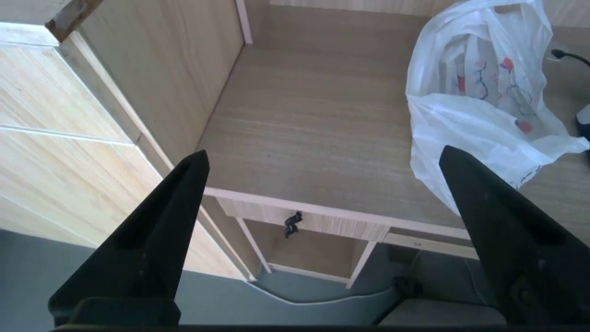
Can you tell me which is farther away, pixel (x=129, y=227) or pixel (x=59, y=31)?
Pixel (x=59, y=31)

Less than 50 cm between the lens and pixel (x=430, y=275)? Return a boolean.
False

Does pixel (x=69, y=25) sit beyond the 50 cm mark from the camera? Return a boolean.
False

